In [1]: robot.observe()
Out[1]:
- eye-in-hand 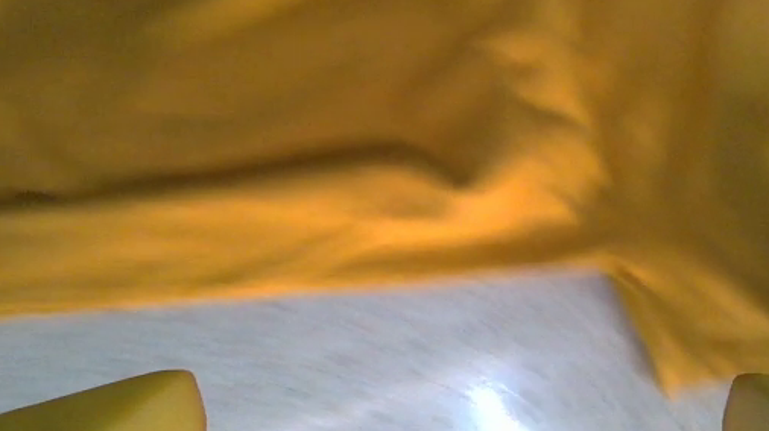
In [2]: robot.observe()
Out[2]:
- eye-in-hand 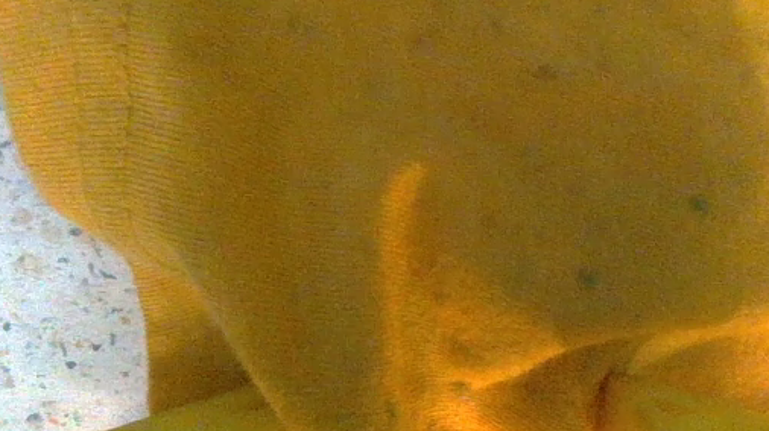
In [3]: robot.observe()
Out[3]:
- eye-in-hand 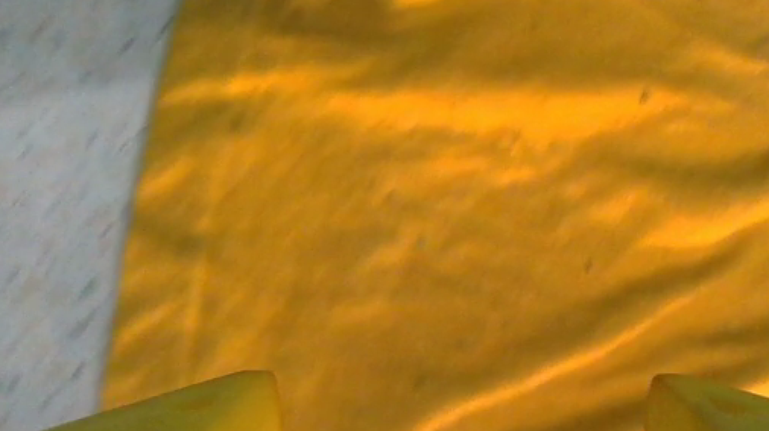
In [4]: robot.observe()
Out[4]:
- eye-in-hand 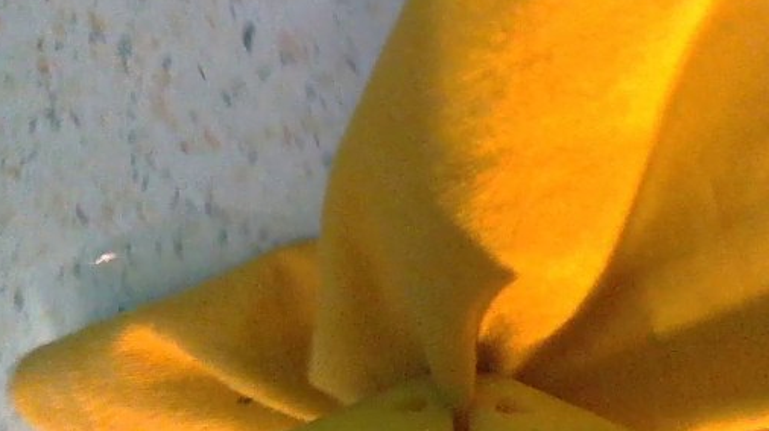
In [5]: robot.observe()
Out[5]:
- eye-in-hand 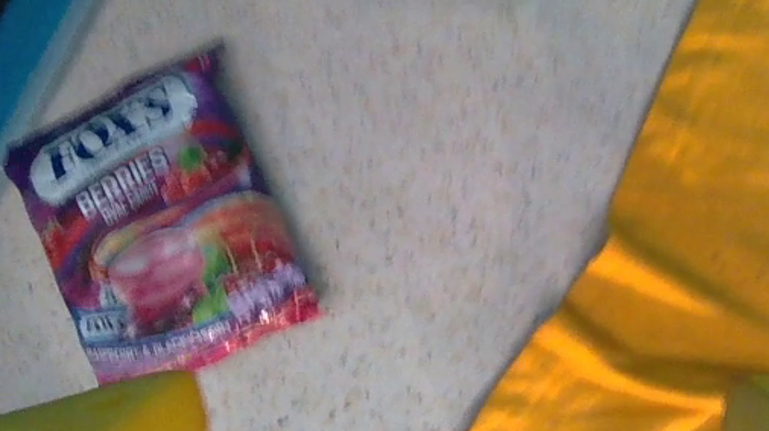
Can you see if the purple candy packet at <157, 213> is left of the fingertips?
Yes
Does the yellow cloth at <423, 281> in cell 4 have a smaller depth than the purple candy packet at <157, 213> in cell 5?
Yes
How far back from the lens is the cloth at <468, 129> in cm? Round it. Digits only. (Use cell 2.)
8
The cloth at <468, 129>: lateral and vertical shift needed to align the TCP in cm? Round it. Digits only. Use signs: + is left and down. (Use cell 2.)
0, -4
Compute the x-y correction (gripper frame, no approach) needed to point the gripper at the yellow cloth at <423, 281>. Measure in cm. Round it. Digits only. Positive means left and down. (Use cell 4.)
1, -2
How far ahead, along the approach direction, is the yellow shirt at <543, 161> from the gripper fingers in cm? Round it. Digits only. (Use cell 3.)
9
